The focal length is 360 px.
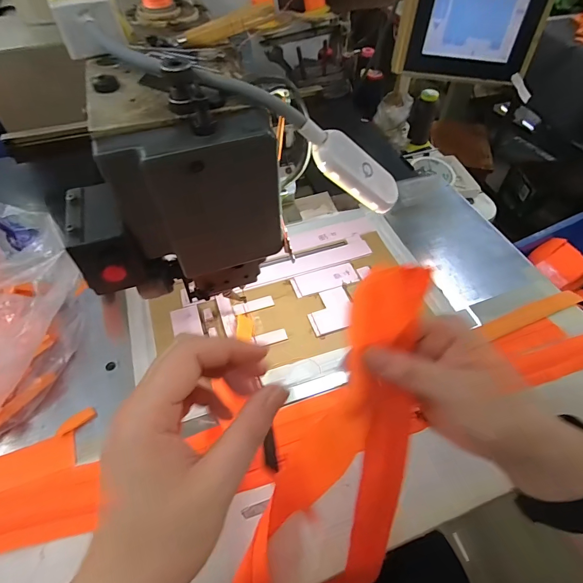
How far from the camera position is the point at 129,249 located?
9.75 inches

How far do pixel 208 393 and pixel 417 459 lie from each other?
0.199 m

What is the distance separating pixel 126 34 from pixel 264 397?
0.286 m

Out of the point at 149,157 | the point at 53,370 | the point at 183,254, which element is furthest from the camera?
the point at 53,370

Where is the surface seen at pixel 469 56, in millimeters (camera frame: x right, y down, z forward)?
(232, -305, 467)

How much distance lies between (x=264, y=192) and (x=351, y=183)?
0.198ft

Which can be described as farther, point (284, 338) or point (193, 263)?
point (284, 338)

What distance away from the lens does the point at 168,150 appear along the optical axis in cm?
20.1

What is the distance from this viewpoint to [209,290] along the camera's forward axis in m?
0.321

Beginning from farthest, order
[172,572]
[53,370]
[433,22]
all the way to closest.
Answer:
[433,22]
[53,370]
[172,572]

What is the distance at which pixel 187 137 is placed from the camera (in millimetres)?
205

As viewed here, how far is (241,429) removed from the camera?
0.166 meters

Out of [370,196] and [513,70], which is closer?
[370,196]

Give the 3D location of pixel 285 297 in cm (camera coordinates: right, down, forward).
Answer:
(-0.7, 0.7, 42.6)

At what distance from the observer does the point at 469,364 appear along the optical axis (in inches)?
7.81

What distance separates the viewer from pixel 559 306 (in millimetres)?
422

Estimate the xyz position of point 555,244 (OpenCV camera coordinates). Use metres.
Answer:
(0.602, -0.106, 0.819)

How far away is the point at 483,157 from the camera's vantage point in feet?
4.692

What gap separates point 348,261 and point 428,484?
258 millimetres

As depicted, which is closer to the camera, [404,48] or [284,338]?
[284,338]

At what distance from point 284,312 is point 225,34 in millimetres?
262

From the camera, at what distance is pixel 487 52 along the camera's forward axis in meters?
0.462

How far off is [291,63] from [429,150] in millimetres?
393
